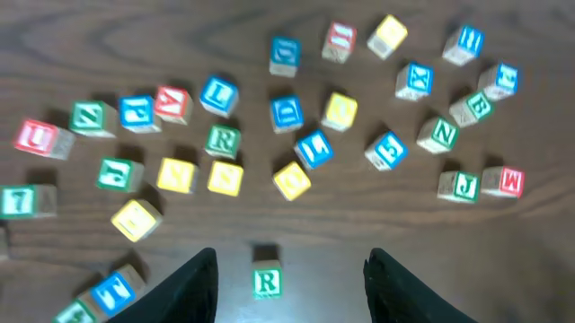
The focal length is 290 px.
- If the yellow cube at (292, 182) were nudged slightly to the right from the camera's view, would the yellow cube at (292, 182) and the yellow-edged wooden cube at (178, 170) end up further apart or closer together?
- Further apart.
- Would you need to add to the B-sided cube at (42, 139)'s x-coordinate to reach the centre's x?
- Yes.
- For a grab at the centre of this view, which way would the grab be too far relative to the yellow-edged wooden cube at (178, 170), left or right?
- Right.
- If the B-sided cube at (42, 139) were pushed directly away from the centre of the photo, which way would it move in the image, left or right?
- Left.
